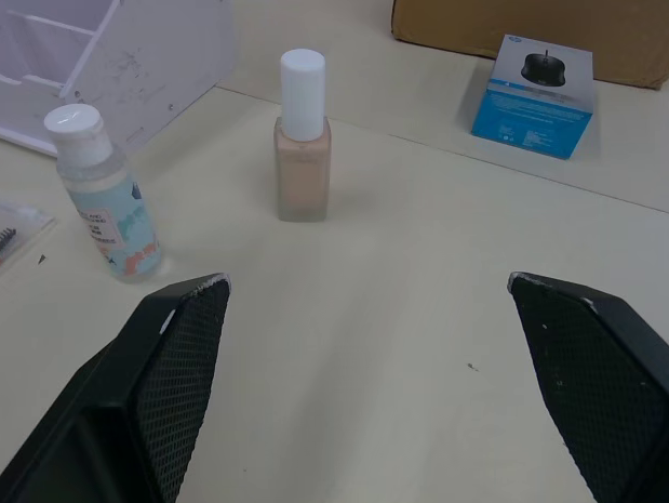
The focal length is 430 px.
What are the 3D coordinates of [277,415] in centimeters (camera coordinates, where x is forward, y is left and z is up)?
(20.4, 2.7, -7.9)

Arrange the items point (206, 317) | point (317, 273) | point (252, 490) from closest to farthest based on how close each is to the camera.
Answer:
point (206, 317) < point (252, 490) < point (317, 273)

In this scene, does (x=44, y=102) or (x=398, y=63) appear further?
(x=398, y=63)

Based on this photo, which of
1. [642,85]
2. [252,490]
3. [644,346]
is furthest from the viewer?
[642,85]

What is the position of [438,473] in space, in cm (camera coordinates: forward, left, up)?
(19.1, -4.7, -10.0)

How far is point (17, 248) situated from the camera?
0.845 feet

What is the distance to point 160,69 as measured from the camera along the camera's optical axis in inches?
12.54

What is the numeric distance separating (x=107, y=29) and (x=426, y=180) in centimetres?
23.6

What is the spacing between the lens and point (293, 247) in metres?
0.27

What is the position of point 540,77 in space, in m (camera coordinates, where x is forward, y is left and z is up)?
(0.343, -0.168, 0.142)

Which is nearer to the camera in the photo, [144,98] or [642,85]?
[144,98]

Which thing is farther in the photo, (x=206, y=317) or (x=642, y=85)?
(x=642, y=85)

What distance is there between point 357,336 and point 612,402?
0.17 m

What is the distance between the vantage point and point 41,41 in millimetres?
306

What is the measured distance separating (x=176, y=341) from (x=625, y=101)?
1.644 ft

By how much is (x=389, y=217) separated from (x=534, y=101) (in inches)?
6.05

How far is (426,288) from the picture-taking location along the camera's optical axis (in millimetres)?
257

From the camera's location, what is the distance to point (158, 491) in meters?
0.06

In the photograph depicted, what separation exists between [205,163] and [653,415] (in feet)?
1.01

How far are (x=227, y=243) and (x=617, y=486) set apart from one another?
0.24 meters

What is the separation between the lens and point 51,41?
303 mm

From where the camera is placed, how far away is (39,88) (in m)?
0.26

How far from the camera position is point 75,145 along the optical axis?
0.18 metres
